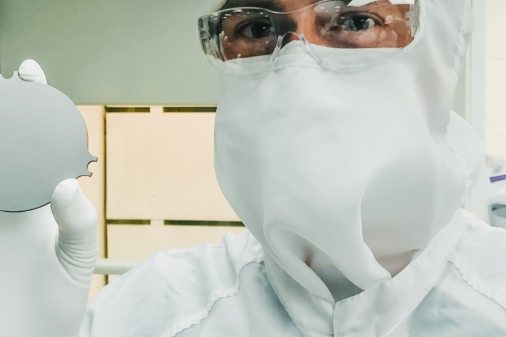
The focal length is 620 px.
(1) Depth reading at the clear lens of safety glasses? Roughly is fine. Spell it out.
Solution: forty-six centimetres
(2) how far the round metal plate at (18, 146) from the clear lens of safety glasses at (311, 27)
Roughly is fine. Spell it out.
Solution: twenty-three centimetres
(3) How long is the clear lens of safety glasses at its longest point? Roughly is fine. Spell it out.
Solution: sixteen centimetres
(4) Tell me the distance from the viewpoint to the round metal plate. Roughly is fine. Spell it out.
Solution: forty-six centimetres
